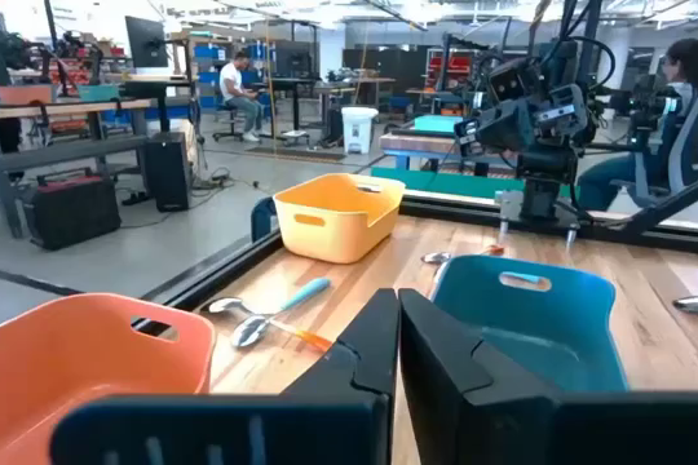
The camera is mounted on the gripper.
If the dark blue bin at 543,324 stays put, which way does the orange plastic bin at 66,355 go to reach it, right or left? right
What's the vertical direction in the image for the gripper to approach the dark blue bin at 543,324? down
